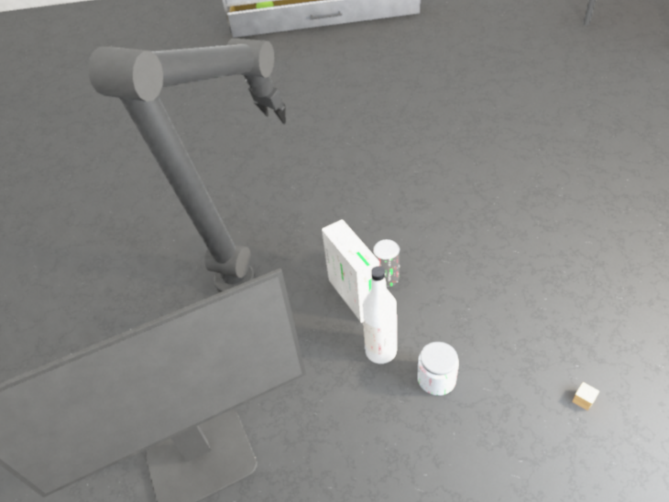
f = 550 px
The Euclidean distance from the bottle at pixel [379, 319] to pixel [306, 63] measures one hundred fifty-two centimetres.
The distance from the camera to the jar at pixel [437, 368] comes out to one hundred twenty-two centimetres.
The range from the camera to pixel [223, 478] is one hundred eighteen centimetres.
The box at pixel [348, 265] has a depth from the camera of one hundred thirty-three centimetres.
From the lens, the bottle at pixel [379, 319] is about one hundred twenty-two centimetres away.
Of pixel [294, 104] and the can at pixel [388, 260], the one farther from the camera is pixel [294, 104].
